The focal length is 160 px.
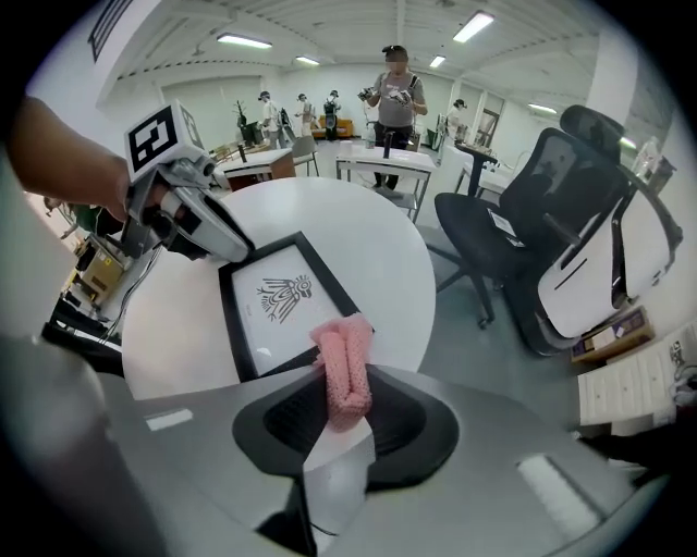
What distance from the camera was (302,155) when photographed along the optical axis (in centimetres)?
193.5

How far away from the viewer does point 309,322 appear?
0.474 feet

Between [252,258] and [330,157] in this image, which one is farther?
[330,157]

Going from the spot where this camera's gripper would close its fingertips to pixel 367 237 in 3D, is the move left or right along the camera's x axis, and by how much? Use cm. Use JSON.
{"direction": "right", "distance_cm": 3.3}

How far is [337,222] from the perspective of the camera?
232 mm

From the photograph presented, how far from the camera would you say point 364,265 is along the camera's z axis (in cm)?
18.6

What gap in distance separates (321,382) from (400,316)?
0.312ft

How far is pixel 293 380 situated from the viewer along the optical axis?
7.7 centimetres

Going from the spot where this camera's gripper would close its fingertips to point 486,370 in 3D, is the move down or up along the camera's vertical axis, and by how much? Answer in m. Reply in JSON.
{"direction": "down", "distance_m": 0.412}

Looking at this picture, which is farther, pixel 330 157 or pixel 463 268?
pixel 330 157

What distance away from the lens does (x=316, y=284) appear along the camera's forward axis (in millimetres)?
167

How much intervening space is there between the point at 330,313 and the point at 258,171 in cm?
165.3

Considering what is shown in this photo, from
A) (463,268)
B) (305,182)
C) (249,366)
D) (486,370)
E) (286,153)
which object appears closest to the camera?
(249,366)

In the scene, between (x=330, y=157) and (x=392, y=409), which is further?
(x=330, y=157)

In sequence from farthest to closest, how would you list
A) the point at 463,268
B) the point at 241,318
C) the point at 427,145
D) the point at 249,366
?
1. the point at 427,145
2. the point at 463,268
3. the point at 241,318
4. the point at 249,366

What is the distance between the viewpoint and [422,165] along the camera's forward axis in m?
0.952

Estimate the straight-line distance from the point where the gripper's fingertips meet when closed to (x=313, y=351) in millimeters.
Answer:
31

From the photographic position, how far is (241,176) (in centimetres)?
126.7

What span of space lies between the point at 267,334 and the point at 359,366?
0.090 m

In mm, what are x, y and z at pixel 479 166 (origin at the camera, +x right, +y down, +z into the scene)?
(681, -600, 611)

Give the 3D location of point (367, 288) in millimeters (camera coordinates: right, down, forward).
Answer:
(20, 6, 169)

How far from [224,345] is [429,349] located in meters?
0.866

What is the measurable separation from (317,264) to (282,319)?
7.0 centimetres

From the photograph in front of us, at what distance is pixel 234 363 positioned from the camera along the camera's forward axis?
4.74 inches

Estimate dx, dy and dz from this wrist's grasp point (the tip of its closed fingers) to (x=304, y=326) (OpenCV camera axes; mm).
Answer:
(-32, -14, 35)

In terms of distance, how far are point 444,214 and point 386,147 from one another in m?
0.726

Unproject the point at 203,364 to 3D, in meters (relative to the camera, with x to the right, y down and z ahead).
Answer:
(-0.140, 0.080, 0.119)
